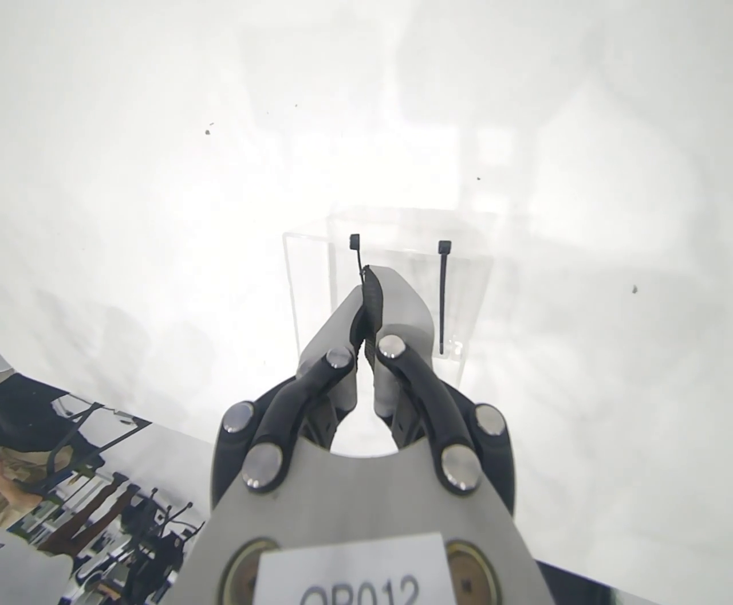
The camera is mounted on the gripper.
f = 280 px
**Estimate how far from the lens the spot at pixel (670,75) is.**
9 centimetres

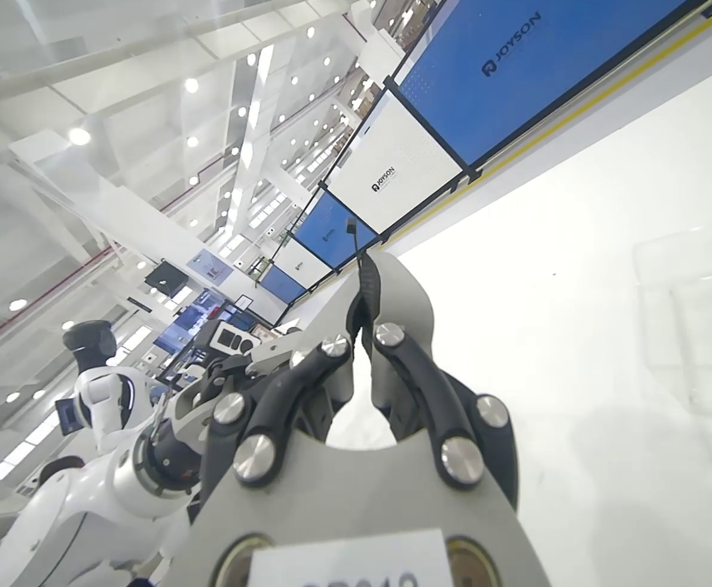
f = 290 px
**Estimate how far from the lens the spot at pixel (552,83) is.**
154 centimetres

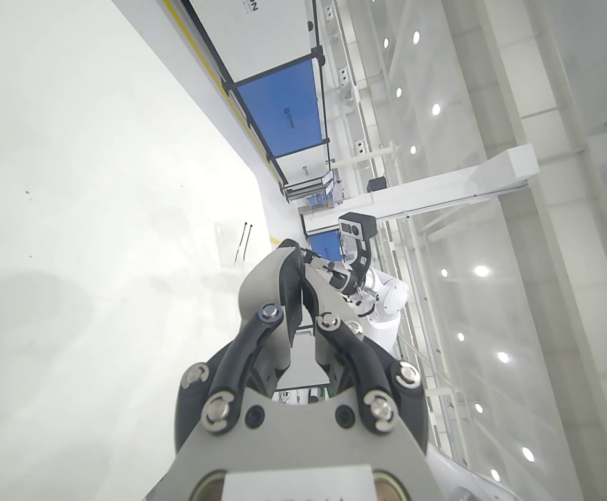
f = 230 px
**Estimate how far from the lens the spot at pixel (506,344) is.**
294 centimetres

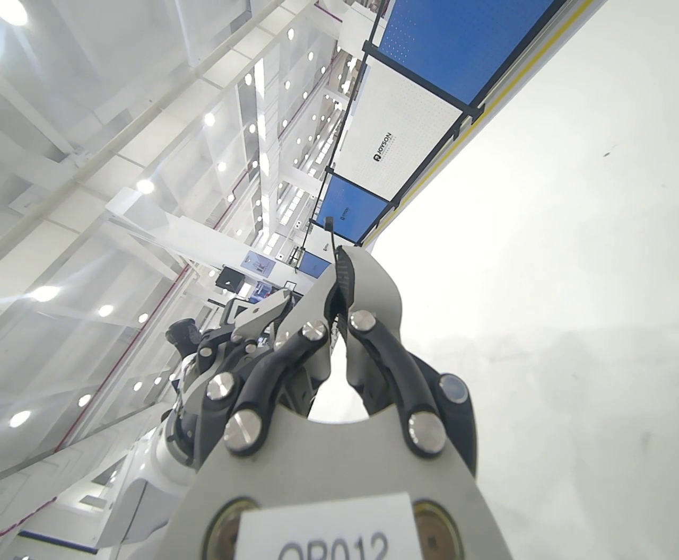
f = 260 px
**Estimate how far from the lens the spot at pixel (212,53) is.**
412 centimetres

